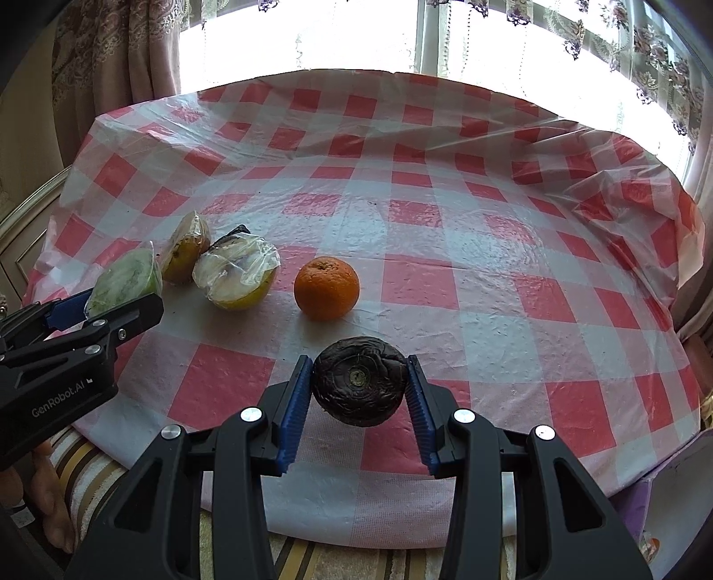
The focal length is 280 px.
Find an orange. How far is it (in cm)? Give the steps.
Location: (325, 284)
Edges: (294, 288), (359, 288)
Apparent size = 359 - 294 = 65 px
Actual size: about 3.9 cm
Depth = focal length * actual size / apparent size = 280 * 3.9 / 65 = 16.8 cm
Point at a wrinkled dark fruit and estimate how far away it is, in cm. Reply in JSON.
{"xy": [360, 375], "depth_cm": 10.6}
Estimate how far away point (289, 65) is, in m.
0.451
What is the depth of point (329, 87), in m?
0.426
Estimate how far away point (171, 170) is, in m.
0.314
